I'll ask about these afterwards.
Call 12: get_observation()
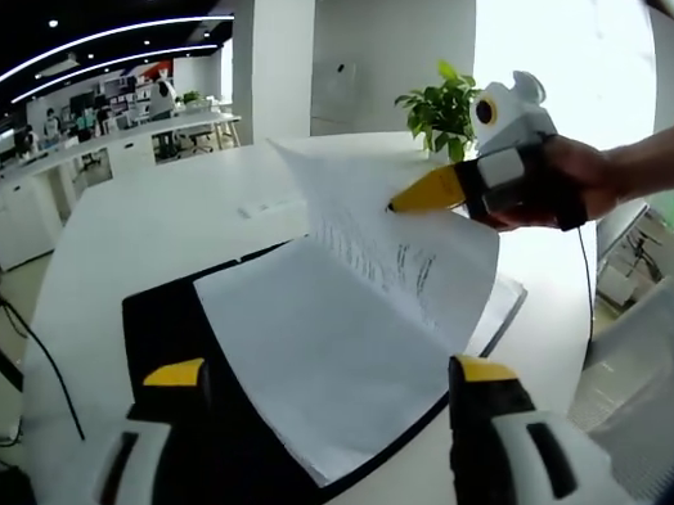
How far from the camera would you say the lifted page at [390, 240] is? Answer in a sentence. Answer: From the look of it, the lifted page at [390, 240] is 7.7 inches from the camera.
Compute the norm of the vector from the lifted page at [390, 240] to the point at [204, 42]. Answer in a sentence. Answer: A string stretched from the lifted page at [390, 240] to the point at [204, 42] would measure 298.8 inches.
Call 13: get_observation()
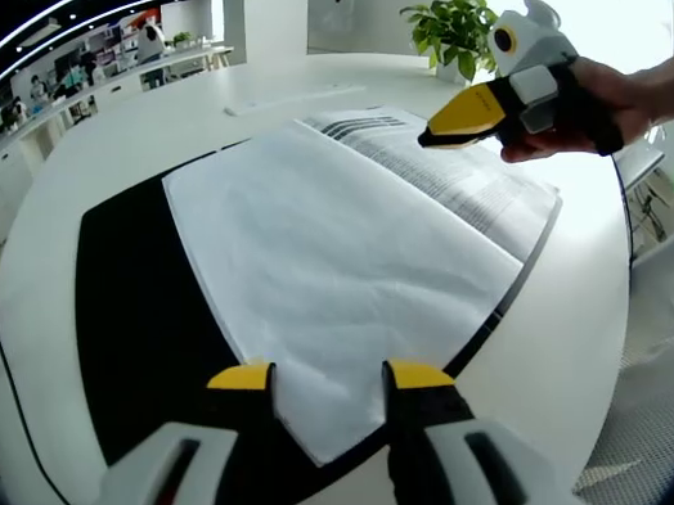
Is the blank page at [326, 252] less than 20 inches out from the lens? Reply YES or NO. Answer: YES.
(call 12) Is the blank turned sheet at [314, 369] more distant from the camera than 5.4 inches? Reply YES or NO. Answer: YES.
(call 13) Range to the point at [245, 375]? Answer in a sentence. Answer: In camera coordinates, the point at [245, 375] has a depth of 3.7 inches.
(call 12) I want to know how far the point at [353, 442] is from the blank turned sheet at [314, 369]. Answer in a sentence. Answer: distance from the point at [353, 442] to the blank turned sheet at [314, 369] is roughly 3.2 inches
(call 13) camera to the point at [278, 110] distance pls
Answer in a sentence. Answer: The picture puts the point at [278, 110] at a depth of 15.0 inches.
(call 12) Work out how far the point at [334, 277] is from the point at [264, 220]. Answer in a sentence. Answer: The distance of the point at [334, 277] from the point at [264, 220] is about 8.2 inches.
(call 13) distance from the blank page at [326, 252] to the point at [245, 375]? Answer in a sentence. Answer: Going straight from the blank page at [326, 252] to the point at [245, 375] covers 4.0 inches.
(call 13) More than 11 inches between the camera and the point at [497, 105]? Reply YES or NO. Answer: NO.
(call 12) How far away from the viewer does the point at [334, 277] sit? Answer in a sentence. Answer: The camera is separated from the point at [334, 277] by 13.6 inches.
